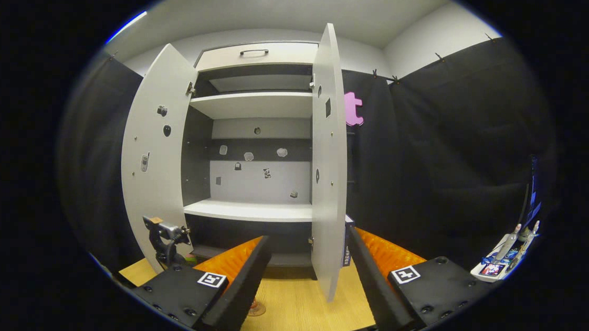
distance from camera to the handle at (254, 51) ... 515 millimetres
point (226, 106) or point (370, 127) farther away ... point (370, 127)
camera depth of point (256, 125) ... 805 millimetres
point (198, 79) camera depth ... 526 millimetres
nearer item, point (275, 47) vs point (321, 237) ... point (321, 237)
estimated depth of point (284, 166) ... 809 millimetres
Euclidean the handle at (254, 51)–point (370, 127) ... 862 millimetres
